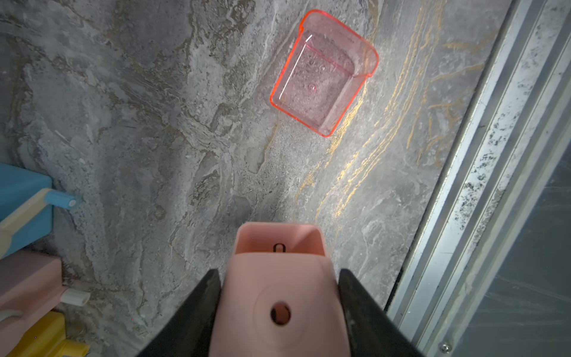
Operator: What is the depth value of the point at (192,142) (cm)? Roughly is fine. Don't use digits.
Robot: Seventeen centimetres
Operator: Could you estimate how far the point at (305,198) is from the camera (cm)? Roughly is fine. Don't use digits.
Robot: Nineteen centimetres
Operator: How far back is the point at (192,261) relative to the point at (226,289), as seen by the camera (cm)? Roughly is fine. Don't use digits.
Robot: Thirteen centimetres
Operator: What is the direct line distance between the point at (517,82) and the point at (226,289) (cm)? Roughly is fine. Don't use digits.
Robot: Twenty-five centimetres
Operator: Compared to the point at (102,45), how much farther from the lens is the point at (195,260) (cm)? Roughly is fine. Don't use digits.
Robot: Five centimetres
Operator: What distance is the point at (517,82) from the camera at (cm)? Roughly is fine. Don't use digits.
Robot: Sixteen centimetres
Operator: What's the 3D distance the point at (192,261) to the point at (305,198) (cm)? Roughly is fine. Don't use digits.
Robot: Thirteen centimetres
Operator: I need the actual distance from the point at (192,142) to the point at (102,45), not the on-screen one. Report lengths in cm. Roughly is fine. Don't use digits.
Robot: Nine centimetres
